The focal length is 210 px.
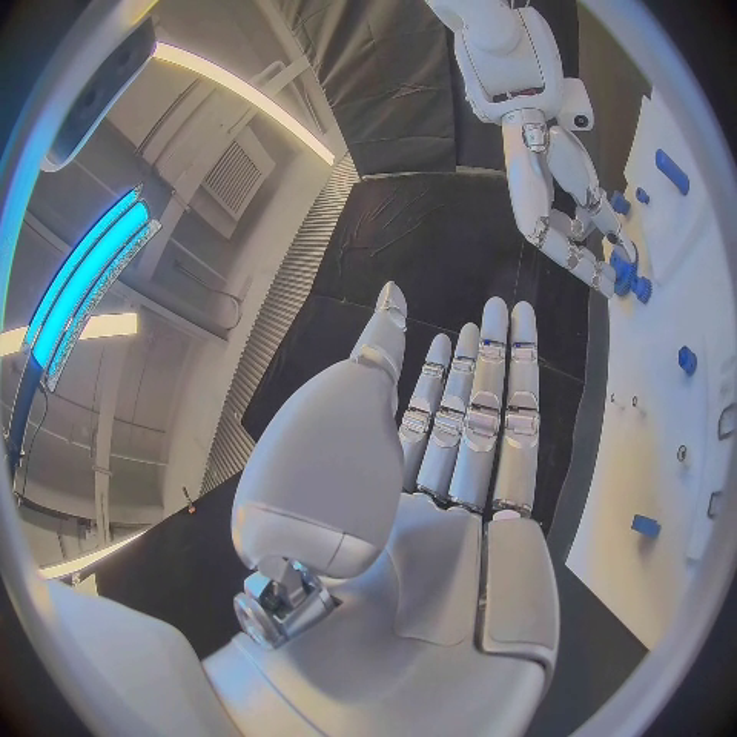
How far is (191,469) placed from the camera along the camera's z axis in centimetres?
137.5

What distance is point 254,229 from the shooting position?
156.8 cm

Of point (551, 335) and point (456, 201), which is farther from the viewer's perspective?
point (456, 201)

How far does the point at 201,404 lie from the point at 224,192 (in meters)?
1.500

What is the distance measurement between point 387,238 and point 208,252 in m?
1.770

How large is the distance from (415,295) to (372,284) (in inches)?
8.68

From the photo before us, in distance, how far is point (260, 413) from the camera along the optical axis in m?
1.013

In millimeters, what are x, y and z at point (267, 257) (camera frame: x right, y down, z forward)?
(-830, -743, 1456)

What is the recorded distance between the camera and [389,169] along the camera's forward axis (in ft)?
3.575

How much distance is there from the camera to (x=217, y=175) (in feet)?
3.865

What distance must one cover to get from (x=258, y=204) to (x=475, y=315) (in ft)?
6.770

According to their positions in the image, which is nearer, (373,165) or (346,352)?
(346,352)

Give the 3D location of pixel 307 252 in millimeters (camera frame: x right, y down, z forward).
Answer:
(-423, -640, 1264)

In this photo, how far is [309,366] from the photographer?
0.979 metres

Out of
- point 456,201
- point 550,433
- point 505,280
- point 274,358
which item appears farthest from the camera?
point 274,358

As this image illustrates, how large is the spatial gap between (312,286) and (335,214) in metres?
0.479

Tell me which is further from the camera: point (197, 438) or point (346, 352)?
point (197, 438)

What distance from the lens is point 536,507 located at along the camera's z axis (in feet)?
1.590

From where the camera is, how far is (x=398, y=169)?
1.065 metres

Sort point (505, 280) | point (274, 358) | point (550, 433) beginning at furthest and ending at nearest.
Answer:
point (274, 358), point (505, 280), point (550, 433)

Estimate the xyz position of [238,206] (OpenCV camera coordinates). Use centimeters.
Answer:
(-122.0, -122.5, 145.8)

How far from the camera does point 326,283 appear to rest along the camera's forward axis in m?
1.079

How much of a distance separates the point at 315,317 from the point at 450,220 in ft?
2.560
